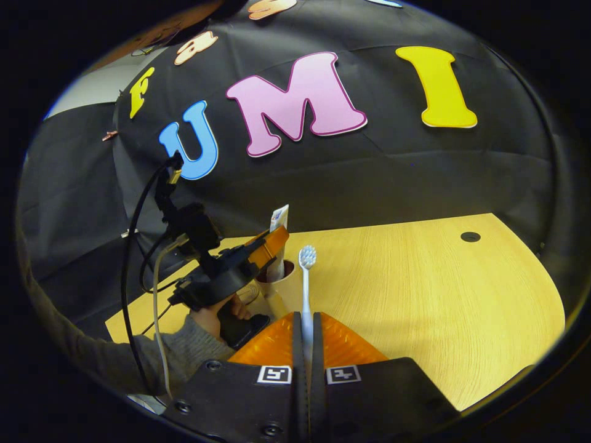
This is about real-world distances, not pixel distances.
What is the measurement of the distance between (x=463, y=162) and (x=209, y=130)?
0.771 m

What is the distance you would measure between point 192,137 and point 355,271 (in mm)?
711

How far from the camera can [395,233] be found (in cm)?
50.8

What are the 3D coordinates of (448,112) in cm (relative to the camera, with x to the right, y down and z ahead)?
(37.2, -31.5, 30.3)

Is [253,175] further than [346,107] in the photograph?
Yes

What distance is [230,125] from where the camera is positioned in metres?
0.529

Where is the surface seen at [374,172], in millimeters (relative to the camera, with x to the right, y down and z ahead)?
(210, -150, 486)

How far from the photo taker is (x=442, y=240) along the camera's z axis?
38.9cm

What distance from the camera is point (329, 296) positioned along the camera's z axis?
349 mm

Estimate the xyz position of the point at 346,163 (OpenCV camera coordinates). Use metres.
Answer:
(0.136, -0.176, 0.499)

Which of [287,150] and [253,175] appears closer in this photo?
[287,150]

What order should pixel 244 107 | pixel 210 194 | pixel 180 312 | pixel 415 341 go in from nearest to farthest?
pixel 415 341 < pixel 180 312 < pixel 244 107 < pixel 210 194

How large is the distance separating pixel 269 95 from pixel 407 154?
413 mm

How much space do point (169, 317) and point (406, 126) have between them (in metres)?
0.824

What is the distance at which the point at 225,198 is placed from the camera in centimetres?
71.8

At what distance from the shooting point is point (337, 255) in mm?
498

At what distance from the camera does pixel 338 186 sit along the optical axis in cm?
55.0

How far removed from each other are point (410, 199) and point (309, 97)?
1.373 ft

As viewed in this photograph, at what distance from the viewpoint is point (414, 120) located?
0.362 m

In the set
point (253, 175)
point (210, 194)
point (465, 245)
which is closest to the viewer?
point (465, 245)

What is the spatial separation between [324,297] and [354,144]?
41.7cm

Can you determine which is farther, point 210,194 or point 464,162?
point 210,194

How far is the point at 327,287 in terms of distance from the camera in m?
0.382
